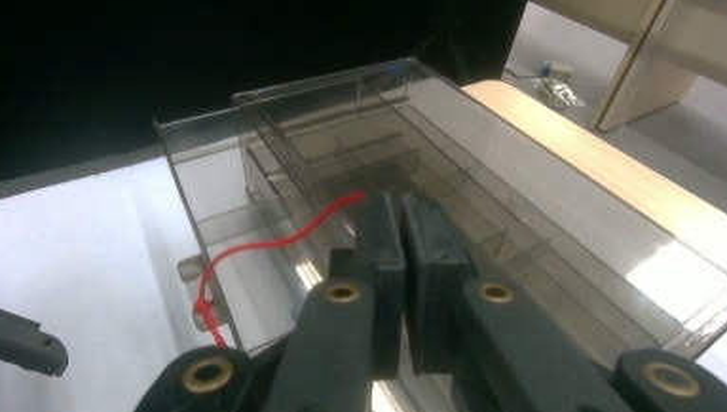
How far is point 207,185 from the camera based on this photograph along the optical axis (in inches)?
13.12

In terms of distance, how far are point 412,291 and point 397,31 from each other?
135.1cm

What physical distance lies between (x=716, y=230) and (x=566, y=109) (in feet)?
4.939

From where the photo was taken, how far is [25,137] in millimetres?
1017

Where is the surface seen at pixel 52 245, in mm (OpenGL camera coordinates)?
(-219, -28, -284)

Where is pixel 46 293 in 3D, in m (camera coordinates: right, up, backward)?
(-0.203, -0.056, -0.259)

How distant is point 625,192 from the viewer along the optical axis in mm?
390

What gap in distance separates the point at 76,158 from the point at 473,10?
4.110 ft

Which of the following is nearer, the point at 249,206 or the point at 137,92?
the point at 249,206

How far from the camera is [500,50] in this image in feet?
4.580

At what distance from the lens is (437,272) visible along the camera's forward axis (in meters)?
0.073

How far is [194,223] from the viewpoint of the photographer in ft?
0.576

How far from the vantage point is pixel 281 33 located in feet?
3.650

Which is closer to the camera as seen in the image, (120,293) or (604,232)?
(604,232)

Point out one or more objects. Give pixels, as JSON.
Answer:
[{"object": "red string", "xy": [266, 245]}]

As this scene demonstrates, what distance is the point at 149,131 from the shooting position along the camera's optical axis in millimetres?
1160

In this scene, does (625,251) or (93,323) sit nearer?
(625,251)

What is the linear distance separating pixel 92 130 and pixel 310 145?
1071 millimetres
